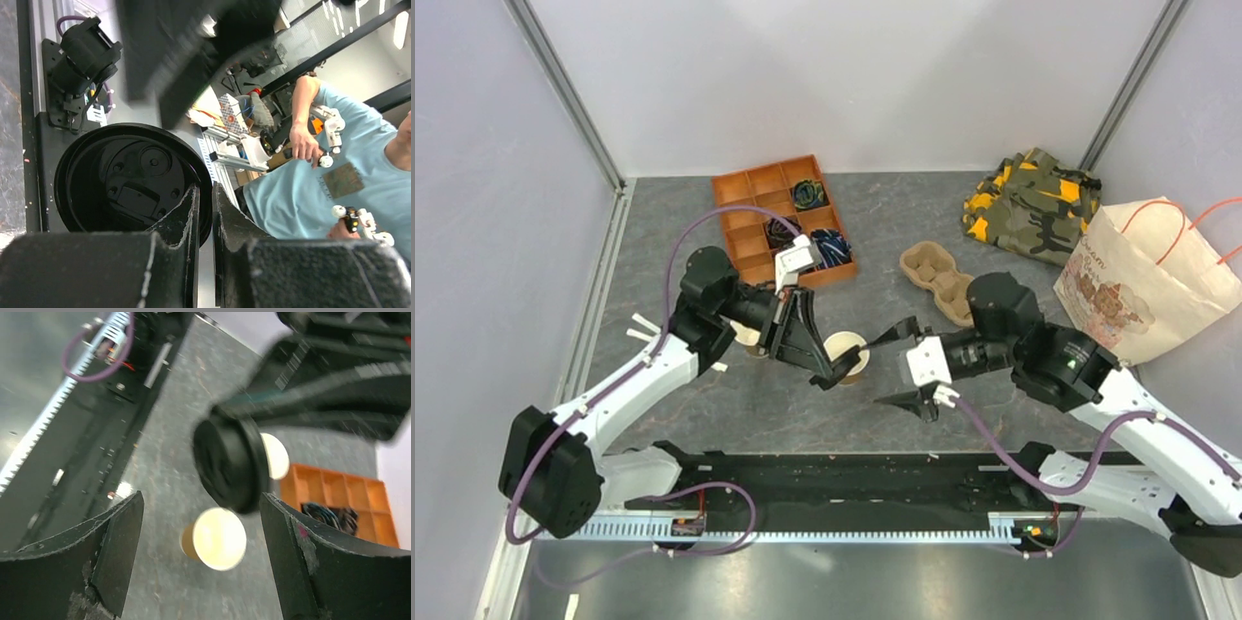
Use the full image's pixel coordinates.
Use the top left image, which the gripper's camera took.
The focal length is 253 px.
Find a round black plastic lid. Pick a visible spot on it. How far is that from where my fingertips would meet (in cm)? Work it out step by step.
Where the fingertips would meet: pixel (206, 186), depth ≈ 14.9 cm
Round black plastic lid: pixel (128, 179), depth ≈ 15.3 cm
Forward = object depth - fingertip depth = 15.3 - 14.9 = 0.4 cm
Right of the fingertips ≈ -4.7 cm
Down from the fingertips ≈ -0.4 cm
Total distance = √(forward² + right² + down²) = √(0.4² + (-4.7)² + (-0.4)²) = 4.7 cm
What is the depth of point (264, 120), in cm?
169.9
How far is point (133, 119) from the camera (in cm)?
60.9
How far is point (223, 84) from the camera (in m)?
3.796
